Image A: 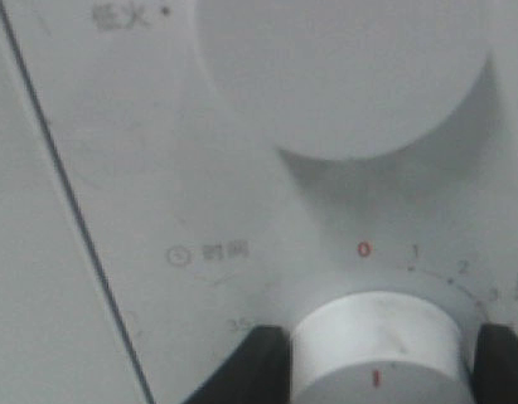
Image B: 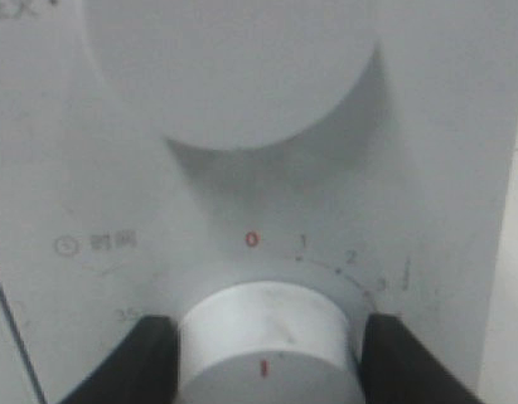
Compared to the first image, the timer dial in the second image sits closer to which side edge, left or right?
left
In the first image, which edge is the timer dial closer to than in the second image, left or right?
right
